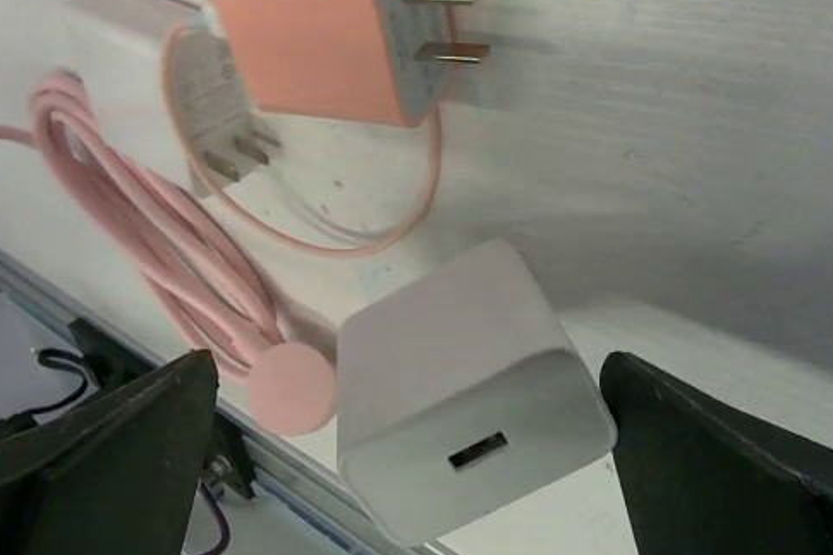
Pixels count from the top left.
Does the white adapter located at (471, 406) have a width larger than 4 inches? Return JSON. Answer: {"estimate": false}
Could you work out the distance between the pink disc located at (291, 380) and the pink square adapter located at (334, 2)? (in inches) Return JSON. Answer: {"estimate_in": 6.8}
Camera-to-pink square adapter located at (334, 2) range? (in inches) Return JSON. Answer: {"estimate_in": 5.1}
